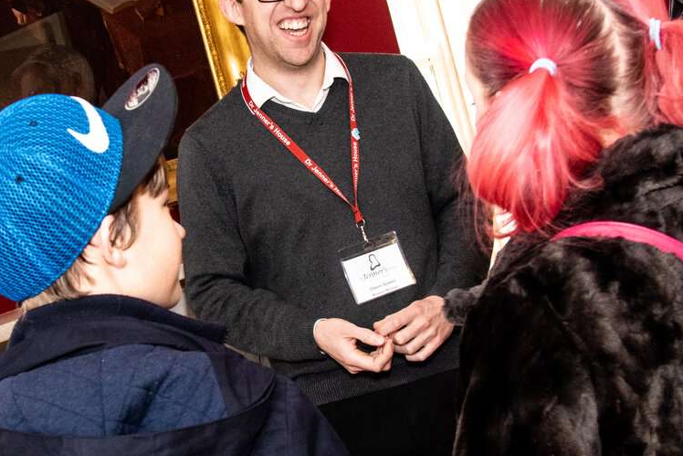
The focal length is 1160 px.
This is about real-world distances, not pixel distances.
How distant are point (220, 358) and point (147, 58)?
2.50 metres

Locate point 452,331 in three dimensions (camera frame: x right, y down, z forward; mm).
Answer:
(248, 233, 2671)

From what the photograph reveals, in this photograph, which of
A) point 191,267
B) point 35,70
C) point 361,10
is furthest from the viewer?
point 361,10

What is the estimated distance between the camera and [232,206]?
2.71 meters

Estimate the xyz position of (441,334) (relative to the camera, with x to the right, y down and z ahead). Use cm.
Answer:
(22, 23, 258)

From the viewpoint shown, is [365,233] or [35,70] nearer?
[365,233]

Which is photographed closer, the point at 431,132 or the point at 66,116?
the point at 66,116

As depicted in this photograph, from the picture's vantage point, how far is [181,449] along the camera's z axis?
120 cm

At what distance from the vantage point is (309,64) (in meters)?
2.76

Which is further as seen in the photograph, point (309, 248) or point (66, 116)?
point (309, 248)

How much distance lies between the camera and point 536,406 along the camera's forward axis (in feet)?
4.62

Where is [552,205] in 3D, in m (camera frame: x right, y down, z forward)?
(0.27, -0.03, 1.52)

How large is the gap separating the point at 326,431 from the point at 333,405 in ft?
3.99

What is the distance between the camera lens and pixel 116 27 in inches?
141

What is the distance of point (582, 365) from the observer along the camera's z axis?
140cm

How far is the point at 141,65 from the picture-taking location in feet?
12.1

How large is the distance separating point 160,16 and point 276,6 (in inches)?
40.8

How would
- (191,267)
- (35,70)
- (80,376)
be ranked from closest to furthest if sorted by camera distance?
1. (80,376)
2. (191,267)
3. (35,70)

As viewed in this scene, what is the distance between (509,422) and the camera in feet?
4.68

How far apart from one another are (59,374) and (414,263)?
4.95 feet

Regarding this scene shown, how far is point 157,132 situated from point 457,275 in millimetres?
1375

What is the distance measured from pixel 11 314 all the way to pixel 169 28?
1.10 meters

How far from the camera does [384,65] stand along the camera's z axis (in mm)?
2872
